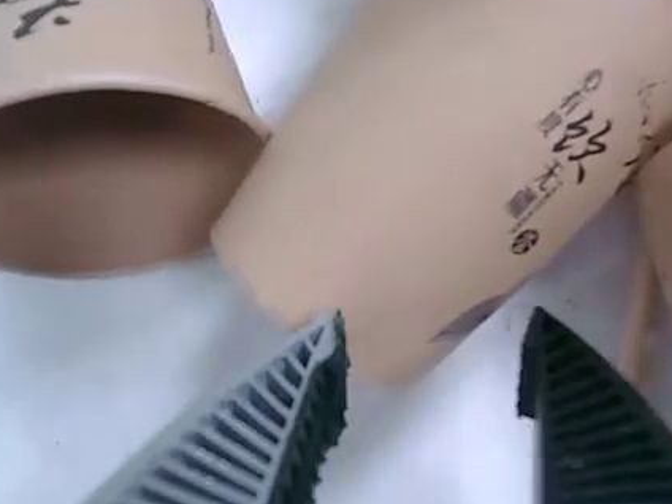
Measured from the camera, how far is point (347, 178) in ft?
0.417

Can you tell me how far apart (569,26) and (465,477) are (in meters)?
0.101

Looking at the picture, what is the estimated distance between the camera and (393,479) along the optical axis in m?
0.169

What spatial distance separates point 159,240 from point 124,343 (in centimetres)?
3.3

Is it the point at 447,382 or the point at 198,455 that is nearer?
the point at 198,455

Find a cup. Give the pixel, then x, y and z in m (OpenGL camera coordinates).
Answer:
(495, 141), at (0.027, 0.019, -0.121)

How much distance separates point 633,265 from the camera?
16.0 cm

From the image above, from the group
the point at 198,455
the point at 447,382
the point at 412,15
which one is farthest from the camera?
the point at 447,382

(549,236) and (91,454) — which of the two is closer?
(549,236)

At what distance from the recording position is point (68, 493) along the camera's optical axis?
19.9 centimetres

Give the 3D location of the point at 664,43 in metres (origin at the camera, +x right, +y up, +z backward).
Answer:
(0.056, 0.035, -0.117)

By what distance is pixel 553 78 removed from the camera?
11.8 centimetres

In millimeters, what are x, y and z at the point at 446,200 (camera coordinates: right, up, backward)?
(19, 9, -124)

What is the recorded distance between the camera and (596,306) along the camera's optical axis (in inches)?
6.33

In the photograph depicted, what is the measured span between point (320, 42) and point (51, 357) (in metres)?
0.118

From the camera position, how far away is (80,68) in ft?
0.405

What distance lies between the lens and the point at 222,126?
188 mm
